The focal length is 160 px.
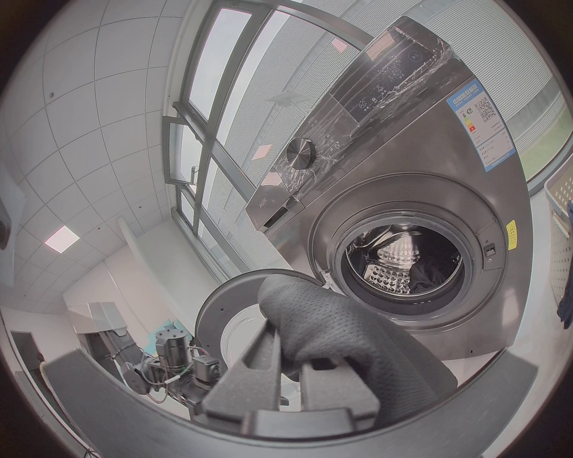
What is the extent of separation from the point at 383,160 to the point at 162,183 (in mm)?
3525

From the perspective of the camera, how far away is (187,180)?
2466 mm

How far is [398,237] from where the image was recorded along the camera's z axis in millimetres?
510

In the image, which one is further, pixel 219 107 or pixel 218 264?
pixel 218 264

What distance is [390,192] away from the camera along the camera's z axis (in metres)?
0.217

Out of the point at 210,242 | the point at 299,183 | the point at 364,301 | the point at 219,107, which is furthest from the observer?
the point at 210,242

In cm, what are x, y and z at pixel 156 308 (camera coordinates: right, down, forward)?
(-289.4, 177.1, 255.0)

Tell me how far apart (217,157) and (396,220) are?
1.694 metres

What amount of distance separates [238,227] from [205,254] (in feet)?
6.629

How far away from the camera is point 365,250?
636 mm

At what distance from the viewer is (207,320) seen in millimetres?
346

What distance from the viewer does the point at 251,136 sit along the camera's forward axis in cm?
125.3

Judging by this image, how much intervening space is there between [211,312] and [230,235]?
2252 millimetres

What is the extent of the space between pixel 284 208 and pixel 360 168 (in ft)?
0.639

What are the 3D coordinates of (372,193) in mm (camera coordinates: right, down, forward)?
(144, -60, 236)

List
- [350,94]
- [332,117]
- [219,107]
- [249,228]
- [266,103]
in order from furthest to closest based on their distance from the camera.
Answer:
[249,228] > [219,107] > [266,103] > [332,117] > [350,94]

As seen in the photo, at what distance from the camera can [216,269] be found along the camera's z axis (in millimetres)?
3521

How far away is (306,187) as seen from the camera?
298 mm

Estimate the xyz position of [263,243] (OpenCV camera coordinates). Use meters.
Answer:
(-0.305, 0.189, 1.978)

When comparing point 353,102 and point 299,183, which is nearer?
point 353,102

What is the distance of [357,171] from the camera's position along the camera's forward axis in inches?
8.93

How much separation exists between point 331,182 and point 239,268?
2.664 m

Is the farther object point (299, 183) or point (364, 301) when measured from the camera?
point (364, 301)
